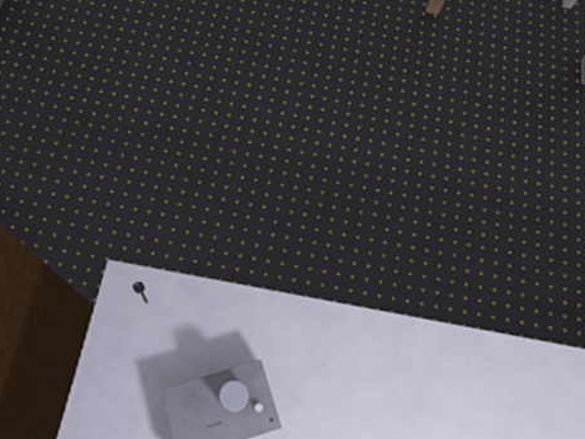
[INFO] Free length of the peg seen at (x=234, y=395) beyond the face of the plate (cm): 6
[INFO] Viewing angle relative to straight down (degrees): 23
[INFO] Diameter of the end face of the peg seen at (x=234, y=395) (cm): 5
